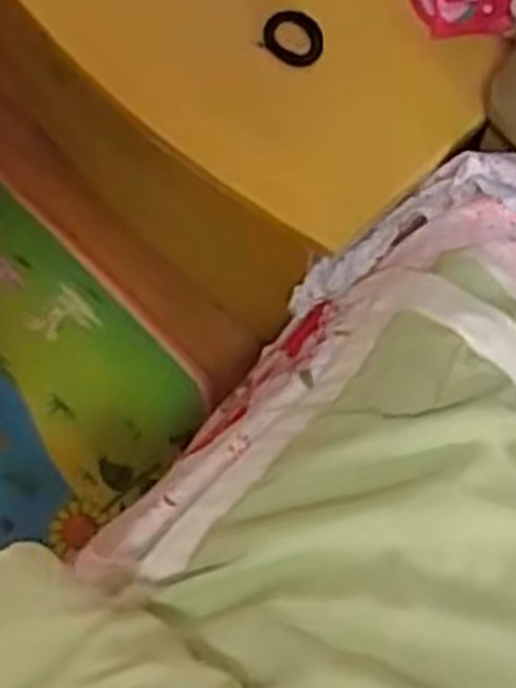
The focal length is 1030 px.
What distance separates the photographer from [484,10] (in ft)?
2.878

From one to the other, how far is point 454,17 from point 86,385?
0.616m

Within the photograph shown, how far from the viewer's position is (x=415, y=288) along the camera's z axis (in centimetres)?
78.4

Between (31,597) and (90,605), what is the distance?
1.49 inches

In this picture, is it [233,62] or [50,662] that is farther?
[233,62]

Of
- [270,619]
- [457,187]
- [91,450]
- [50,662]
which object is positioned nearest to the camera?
[50,662]

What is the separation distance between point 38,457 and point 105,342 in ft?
0.518

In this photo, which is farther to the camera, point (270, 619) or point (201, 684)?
point (270, 619)

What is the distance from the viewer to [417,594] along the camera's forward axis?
0.674 metres

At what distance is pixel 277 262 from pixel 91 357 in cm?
25.2

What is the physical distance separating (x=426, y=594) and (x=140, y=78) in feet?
1.717

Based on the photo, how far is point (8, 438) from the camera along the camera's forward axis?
3.994 feet

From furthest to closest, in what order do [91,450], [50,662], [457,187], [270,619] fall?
[91,450] > [457,187] > [270,619] > [50,662]

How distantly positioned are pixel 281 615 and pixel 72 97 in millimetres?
834

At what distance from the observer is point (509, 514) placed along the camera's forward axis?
0.693m

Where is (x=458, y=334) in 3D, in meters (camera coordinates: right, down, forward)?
(0.145, -0.007, 0.738)

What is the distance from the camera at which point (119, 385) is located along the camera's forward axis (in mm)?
1233

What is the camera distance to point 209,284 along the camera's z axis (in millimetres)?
1319

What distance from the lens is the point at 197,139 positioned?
951mm

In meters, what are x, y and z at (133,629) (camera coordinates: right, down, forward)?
(-0.074, 0.169, 0.618)

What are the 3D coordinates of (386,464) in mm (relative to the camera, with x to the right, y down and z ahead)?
(88, 82, 704)

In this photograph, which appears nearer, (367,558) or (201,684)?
(201,684)

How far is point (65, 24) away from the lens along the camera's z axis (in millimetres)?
921
